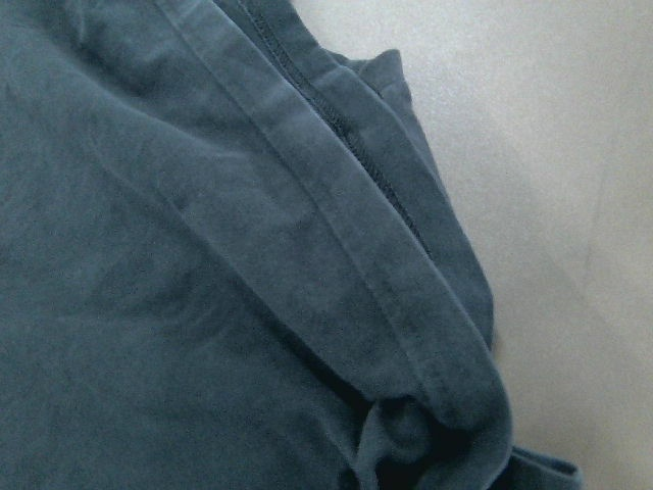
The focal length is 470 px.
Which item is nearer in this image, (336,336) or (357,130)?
(336,336)

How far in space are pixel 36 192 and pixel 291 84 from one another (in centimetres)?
14.3

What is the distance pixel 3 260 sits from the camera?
0.228m

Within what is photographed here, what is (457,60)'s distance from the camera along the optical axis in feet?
0.650

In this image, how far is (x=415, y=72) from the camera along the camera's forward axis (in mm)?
202

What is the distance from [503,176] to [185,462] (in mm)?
157

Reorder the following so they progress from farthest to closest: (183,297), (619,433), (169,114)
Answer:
(169,114) → (183,297) → (619,433)

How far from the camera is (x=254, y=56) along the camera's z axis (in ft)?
0.676

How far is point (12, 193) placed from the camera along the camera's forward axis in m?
0.243

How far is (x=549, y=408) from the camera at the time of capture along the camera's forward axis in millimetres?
152

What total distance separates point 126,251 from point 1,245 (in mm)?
78

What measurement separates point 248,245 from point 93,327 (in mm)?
79

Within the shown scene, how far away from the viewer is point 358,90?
0.614 ft

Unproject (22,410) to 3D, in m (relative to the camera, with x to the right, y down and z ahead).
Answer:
(-0.127, 0.070, 0.196)

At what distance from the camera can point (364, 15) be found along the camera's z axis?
0.219 m

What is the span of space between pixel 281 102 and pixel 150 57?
81mm

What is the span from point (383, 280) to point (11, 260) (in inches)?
7.29

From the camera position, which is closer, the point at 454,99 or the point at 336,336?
the point at 336,336

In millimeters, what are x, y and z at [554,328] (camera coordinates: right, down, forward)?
(76, 28, 159)

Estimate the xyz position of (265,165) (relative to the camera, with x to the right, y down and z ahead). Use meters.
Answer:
(-0.025, -0.031, 0.186)

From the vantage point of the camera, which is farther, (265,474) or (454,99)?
(454,99)

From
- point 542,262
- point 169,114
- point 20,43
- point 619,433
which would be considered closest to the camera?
point 619,433

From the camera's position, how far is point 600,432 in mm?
146
